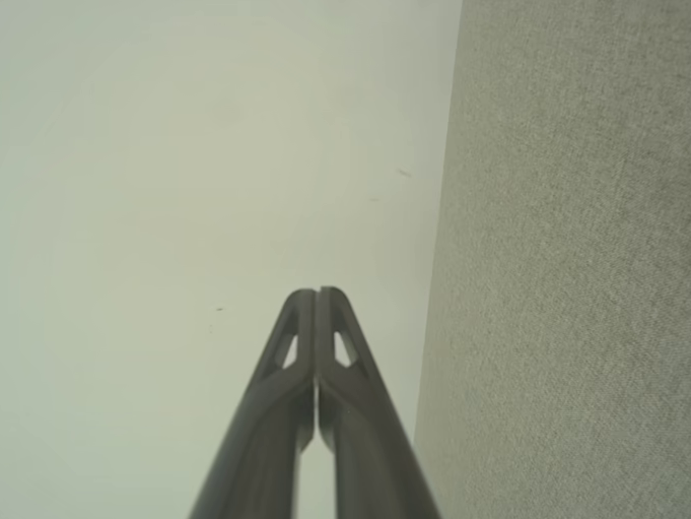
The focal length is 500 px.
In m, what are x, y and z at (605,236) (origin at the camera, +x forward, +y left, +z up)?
(0.198, -0.102, 0.009)

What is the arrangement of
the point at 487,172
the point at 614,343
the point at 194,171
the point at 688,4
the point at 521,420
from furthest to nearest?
1. the point at 194,171
2. the point at 487,172
3. the point at 521,420
4. the point at 614,343
5. the point at 688,4

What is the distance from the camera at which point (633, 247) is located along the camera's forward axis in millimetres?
182

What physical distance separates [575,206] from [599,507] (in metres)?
0.127

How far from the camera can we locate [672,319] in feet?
0.543

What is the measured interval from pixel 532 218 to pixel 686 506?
14.2cm

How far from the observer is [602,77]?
0.201 m

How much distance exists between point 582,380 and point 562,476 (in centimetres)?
5.1

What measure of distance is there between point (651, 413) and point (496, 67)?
0.217 metres

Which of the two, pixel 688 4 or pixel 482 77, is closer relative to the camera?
pixel 688 4

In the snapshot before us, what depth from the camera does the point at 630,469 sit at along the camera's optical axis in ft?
0.600

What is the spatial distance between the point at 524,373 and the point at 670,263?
114 mm

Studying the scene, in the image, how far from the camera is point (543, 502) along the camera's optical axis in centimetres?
24.2

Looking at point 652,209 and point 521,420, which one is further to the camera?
point 521,420

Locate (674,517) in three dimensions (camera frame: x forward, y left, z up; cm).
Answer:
(16.3, -11.3, -8.8)

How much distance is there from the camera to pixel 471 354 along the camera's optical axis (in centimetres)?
34.3

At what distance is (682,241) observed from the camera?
0.531ft

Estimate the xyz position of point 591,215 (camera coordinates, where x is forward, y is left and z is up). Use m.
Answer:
(0.207, -0.101, 0.018)

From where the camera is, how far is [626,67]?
187 mm

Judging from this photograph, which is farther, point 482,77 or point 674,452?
point 482,77

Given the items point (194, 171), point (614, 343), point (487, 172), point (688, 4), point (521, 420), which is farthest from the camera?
point (194, 171)

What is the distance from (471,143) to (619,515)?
0.244m

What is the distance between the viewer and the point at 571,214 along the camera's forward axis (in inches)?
8.67
